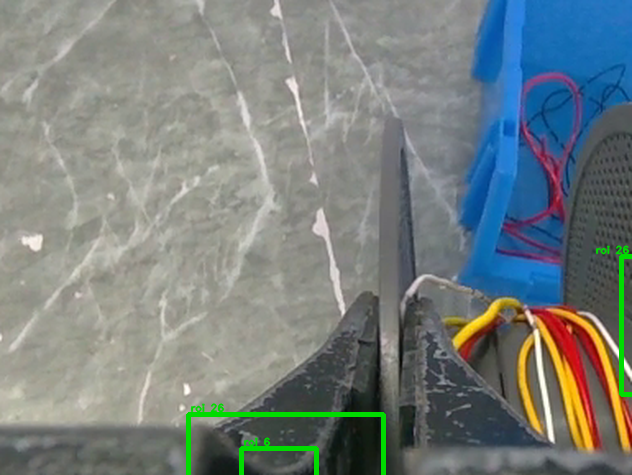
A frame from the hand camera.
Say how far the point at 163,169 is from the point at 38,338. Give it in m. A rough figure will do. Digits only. 0.13
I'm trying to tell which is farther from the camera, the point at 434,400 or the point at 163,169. point at 163,169
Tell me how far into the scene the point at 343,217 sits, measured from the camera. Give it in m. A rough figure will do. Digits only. 0.49
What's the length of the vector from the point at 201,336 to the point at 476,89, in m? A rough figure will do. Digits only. 0.28
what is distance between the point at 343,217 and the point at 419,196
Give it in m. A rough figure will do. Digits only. 0.06
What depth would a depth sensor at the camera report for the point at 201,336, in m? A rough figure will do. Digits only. 0.45
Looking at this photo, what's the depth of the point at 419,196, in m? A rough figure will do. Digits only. 0.50
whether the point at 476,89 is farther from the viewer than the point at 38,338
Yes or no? yes
